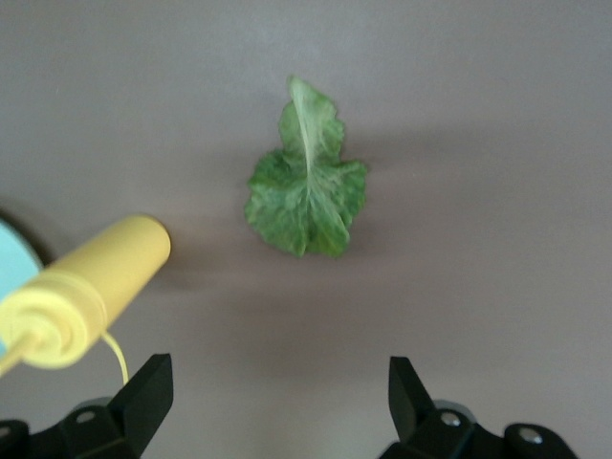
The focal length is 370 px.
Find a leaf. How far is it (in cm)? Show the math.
Position in the image: (304, 203)
Opposite edges: (283, 250), (335, 118)
Size in pixels = √((335 - 283)² + (250 - 118)²) = 142 px
Actual size ≈ 14.3 cm
Distance from the camera = focal length · actual size / size in pixels = 370 · 14.3 / 142 = 37.3 cm
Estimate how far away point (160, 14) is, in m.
0.33
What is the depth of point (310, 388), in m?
0.46
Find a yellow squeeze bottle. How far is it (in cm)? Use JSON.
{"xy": [54, 317], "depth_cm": 23.6}
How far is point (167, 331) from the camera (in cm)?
43.9
